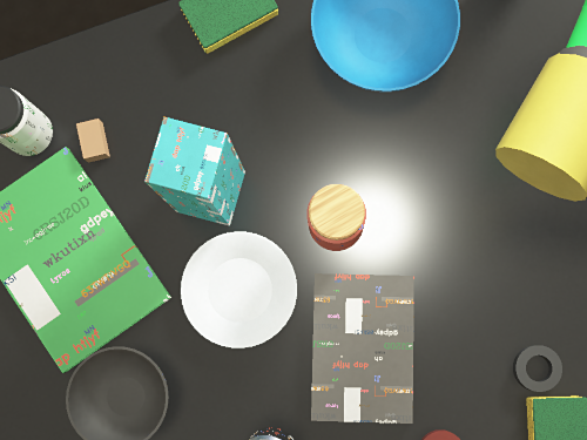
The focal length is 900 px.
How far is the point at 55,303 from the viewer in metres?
1.127

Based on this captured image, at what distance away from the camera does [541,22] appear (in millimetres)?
1167

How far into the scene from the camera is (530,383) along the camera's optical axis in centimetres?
108.1

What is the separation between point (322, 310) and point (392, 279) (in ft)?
0.310

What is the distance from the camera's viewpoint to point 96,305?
112.5cm

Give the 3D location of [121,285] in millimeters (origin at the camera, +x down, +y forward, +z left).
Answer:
(82, 1127, 215)

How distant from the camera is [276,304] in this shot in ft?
3.667

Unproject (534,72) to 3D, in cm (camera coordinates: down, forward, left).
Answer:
(-19.0, 115.8, -31.0)

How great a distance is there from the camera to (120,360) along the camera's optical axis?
3.635 ft

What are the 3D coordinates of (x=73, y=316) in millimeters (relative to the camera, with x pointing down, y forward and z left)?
(120, 1124, 274)

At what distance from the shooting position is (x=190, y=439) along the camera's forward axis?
1.106 m

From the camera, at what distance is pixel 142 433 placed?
108.5 centimetres

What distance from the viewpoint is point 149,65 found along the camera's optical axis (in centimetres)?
118.1
